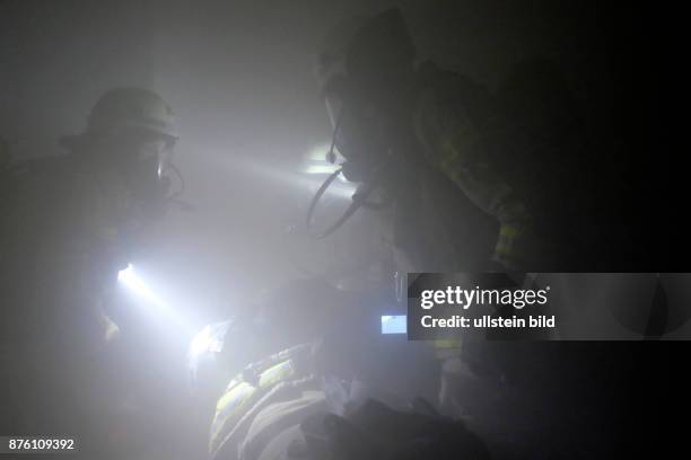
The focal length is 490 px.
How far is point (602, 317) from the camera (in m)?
1.045
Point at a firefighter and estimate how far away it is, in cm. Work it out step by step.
Pixel: (438, 185)
Edges: (370, 19), (509, 432)
Size in pixels = √((509 − 370)² + (432 − 19)²) = 436 px
Actual size ≈ 98.8 cm
Distance from the camera = focal length × actual size / size in pixels = 490 × 98.8 / 436 = 111.0 cm
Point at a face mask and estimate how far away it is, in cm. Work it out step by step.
Pixel: (357, 133)
Edges: (343, 89), (370, 178)
Size in pixels = √((370 − 343)² + (178 − 89)²) = 93 px
Actual size ≈ 23.4 cm
Distance from the camera = focal length × actual size / size in pixels = 490 × 23.4 / 93 = 123.3 cm
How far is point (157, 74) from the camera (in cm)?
123.6
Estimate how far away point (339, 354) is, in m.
1.131
